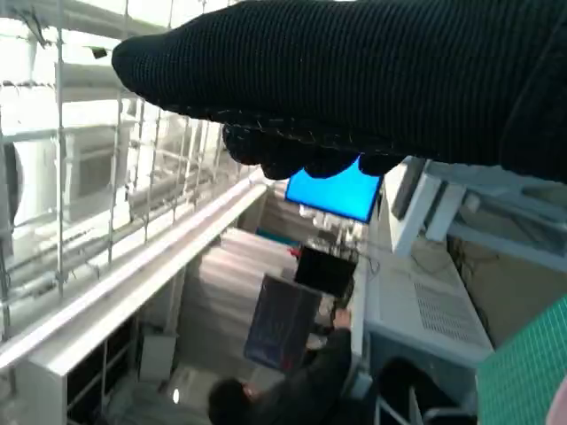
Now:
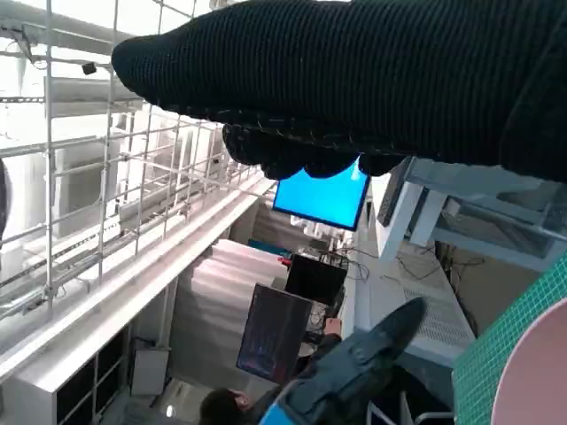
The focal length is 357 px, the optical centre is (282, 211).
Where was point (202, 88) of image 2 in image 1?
on the gripper
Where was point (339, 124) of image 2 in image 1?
on the gripper
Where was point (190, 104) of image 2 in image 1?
on the gripper
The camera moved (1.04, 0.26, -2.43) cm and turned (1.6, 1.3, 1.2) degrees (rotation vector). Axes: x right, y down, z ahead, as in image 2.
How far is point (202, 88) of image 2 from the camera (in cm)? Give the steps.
Match in image 1: it moves with the camera, so can't triangulate
Depth: about 7.6 cm
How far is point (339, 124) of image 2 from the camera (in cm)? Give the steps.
Match in image 1: it moves with the camera, so can't triangulate
Depth: about 6.9 cm
